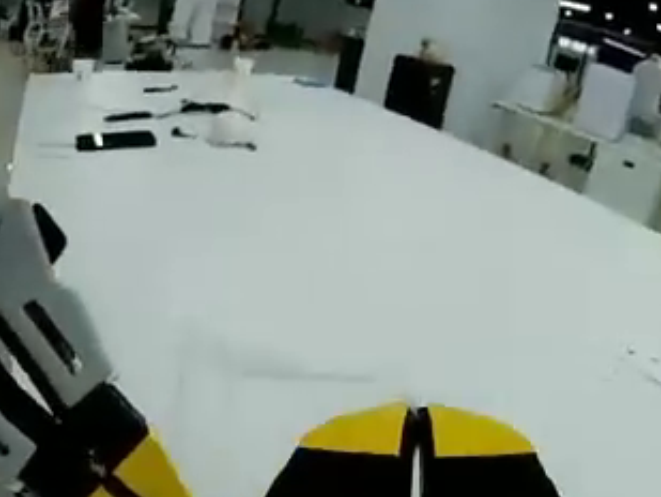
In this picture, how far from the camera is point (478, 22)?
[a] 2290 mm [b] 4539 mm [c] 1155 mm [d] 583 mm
[a]
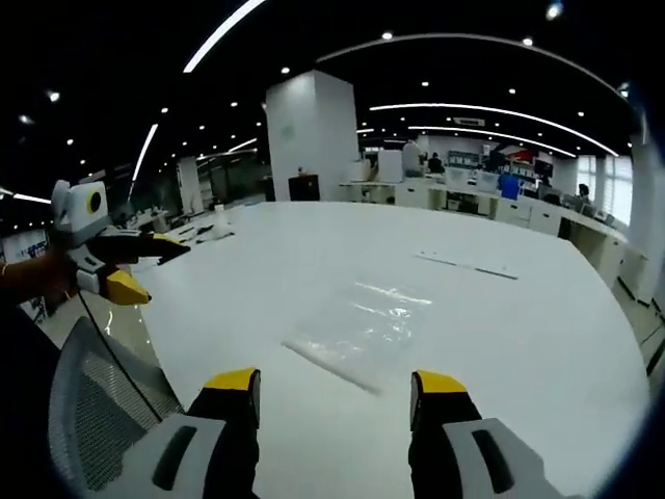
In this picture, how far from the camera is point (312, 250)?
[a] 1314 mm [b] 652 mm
[b]
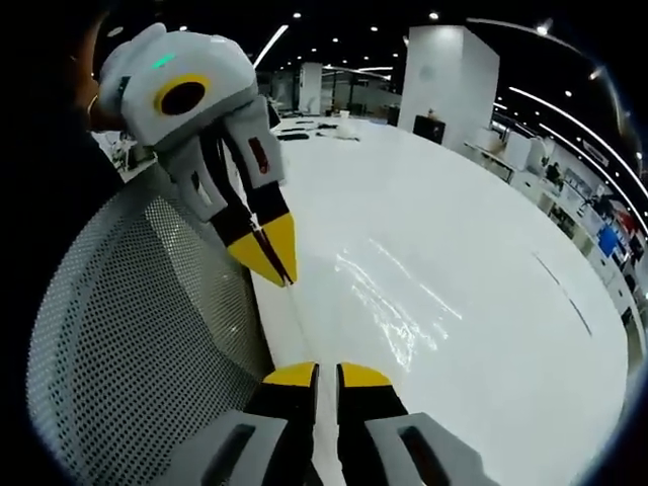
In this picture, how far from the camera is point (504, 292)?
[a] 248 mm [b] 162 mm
[a]
